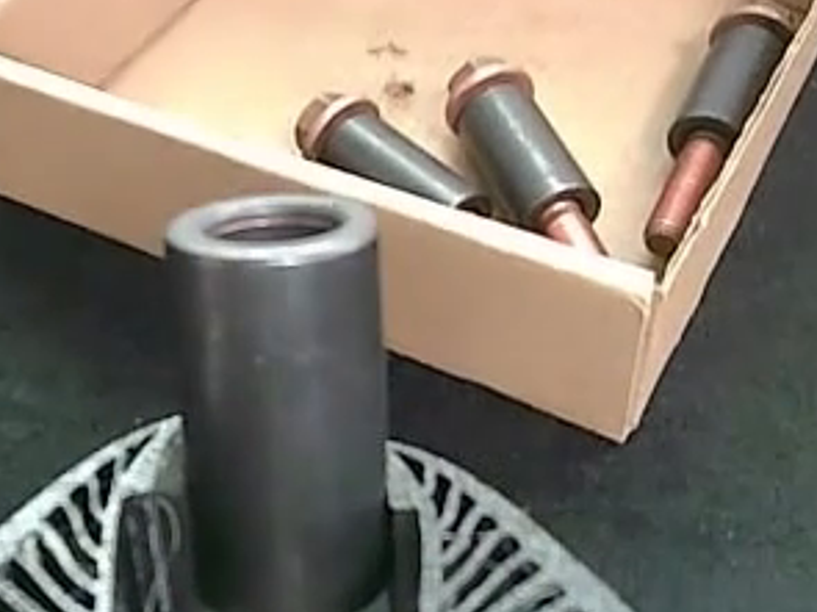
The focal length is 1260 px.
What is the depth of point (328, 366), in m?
0.113
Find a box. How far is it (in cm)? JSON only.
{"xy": [84, 164], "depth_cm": 26.5}
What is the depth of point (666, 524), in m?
0.226
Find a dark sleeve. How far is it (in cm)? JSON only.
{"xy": [275, 372], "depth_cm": 11.2}
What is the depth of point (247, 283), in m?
0.110
